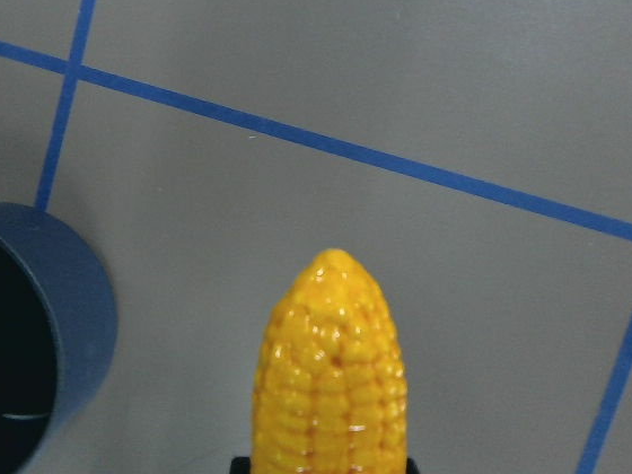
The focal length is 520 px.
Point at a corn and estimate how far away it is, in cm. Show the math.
Position in the image: (330, 384)
Opposite edges: (259, 361), (401, 361)
Apparent size = 401 - 259 = 142 px
True size ~ 4.2 cm
Depth = focal length * true size / apparent size = 520 * 4.2 / 142 = 15.4 cm
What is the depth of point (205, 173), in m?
0.353
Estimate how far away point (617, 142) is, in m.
0.314
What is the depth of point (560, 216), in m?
0.322
